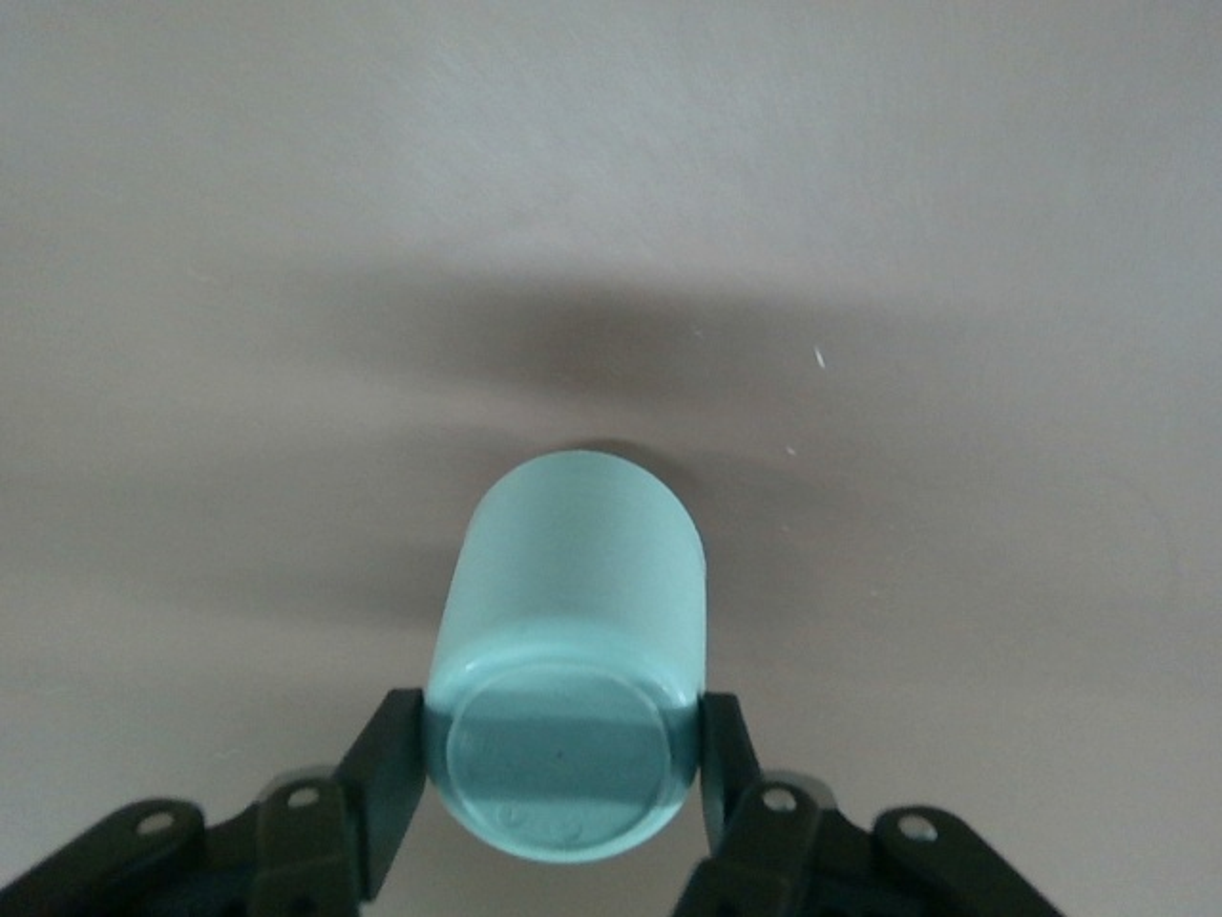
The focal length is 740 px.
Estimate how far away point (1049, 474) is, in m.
0.249
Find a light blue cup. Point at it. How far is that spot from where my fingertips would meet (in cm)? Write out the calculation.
Where the fingertips would meet: at (567, 730), depth ≈ 16.4 cm
Light blue cup: at (566, 679), depth ≈ 13.5 cm
Forward = object depth - fingertip depth = 13.5 - 16.4 = -2.9 cm
Right of the fingertips ≈ 0.2 cm
Down from the fingertips ≈ -2.0 cm
Total distance = √(forward² + right² + down²) = √((-2.9)² + 0.2² + (-2.0)²) = 3.5 cm
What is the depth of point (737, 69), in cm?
21.2
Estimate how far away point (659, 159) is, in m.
0.220
